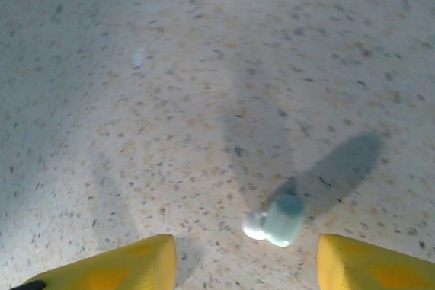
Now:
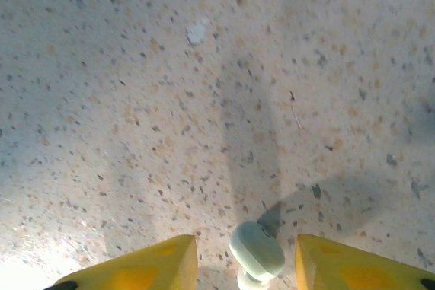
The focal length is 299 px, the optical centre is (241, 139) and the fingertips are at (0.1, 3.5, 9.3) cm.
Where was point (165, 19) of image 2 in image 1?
[116, 55]
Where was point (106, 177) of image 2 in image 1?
[91, 183]
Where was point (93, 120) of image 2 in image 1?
[77, 141]
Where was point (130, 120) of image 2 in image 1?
[102, 133]
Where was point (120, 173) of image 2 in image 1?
[100, 176]
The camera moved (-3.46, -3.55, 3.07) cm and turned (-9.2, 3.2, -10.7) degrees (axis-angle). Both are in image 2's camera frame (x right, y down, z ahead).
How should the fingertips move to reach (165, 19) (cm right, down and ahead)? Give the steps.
Same point in image 1: (116, 55)
Lens distortion: small
With the camera's turn undone = (116, 55) rotated by (9.2, -3.2, 10.7) degrees = (111, -29)
Shift in x = 111 - 165 = -54 px
Pixels from centre = 111 - 241 = -130 px
Depth = (focal length * move right - pixels from centre * move ahead) / shift = (299 * (-3.46) - (-130) * 3.07) / (-54) = (-1034.54 - (-399.1)) / (-54) = -635.44 / (-54) = 11.8 cm
Right of the camera = (x - centre x) * depth / focal length = (165 - 241) * 11.8 / 299 = -3.0 cm
Down from the camera = (y - centre y) * depth / focal length = (19 - 139) * 11.8 / 299 = -4.7 cm
Offset = (right, down, depth) - fingertips = (-3.0, -4.7, 11.8) - (0.1, 3.5, 9.3) = (-3.1, -8.2, 2.5) cm
If I closed now, would that point be between the fingertips? no
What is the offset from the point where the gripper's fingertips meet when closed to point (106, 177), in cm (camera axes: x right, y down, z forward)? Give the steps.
Same point in image 1: (91, 183)
Lens distortion: small
With the camera's turn undone = (91, 183) rotated by (9.2, -3.2, 10.7) degrees = (69, 105)
Shift in y = 105 - 177 = -72 px
Pixels from centre = 105 - 139 = -34 px
Depth = (focal length * move down - pixels from centre * move ahead) / shift = (299 * (-3.55) - (-34) * 3.07) / (-72) = (-1061.45 - (-104.38)) / (-72) = -957.07 / (-72) = 13.3 cm
Right of the camera = (x - centre x) * depth / focal length = (106 - 241) * 13.3 / 299 = -6.0 cm
Down from the camera = (y - centre y) * depth / focal length = (177 - 139) * 13.3 / 299 = 1.7 cm
Offset = (right, down, depth) - fingertips = (-6.0, 1.7, 13.3) - (0.1, 3.5, 9.3) = (-6.1, -1.8, 4.0) cm
If I closed now, would that point be between the fingertips? no
